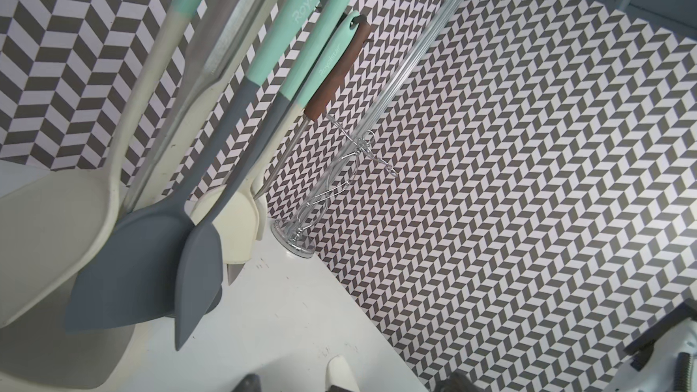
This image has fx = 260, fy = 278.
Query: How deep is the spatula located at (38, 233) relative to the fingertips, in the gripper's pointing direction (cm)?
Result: 9.4
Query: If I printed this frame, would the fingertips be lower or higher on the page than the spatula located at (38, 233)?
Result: lower
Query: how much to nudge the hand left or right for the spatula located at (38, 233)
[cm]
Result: 20.2 left
